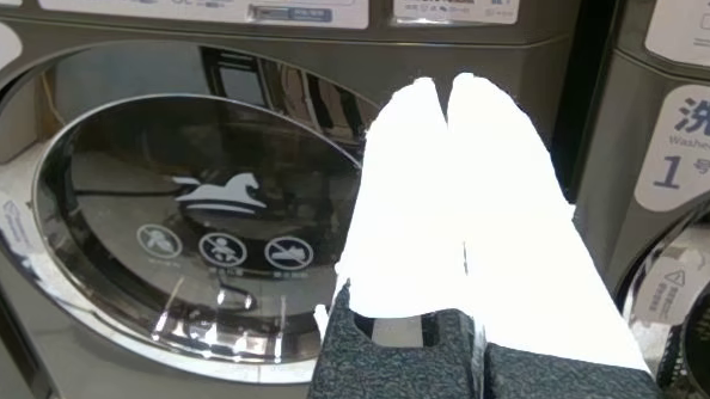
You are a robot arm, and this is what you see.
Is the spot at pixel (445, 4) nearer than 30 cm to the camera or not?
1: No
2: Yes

1

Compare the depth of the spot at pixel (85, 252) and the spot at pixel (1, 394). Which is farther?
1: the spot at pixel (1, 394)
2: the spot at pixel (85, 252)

1

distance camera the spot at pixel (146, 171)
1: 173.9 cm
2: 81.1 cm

2

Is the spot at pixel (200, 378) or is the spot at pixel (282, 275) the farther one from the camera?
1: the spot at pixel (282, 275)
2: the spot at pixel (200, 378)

2

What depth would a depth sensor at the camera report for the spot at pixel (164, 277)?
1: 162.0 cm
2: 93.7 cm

2

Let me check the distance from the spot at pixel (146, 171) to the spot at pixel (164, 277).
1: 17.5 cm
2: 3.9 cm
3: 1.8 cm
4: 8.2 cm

1

